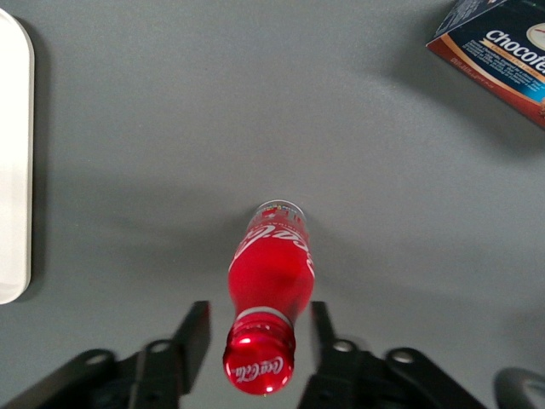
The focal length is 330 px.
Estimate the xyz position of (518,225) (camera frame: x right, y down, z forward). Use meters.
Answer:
(0.223, 0.019, 0.299)

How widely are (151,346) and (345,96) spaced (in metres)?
0.24

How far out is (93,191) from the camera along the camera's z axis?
30.1 centimetres

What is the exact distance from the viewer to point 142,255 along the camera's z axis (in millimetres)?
314

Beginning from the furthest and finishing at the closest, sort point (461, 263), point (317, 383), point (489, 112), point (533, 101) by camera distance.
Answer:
point (461, 263)
point (489, 112)
point (533, 101)
point (317, 383)

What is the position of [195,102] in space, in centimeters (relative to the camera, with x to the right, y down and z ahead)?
(-7.0, -8.8, 28.2)

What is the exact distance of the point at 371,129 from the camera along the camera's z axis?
283mm

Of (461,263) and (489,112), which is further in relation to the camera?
(461,263)

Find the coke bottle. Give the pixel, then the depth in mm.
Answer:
(266, 282), 166 mm

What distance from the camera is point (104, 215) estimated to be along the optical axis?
0.31 metres

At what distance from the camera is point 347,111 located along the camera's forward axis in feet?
0.92

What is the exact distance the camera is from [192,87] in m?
0.28

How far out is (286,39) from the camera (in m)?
0.27

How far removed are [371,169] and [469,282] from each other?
0.487 ft

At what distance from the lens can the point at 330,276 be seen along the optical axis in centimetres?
31.4

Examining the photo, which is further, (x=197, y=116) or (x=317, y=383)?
(x=197, y=116)

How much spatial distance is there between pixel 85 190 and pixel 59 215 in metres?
0.04

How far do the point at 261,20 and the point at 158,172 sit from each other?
15.6 centimetres
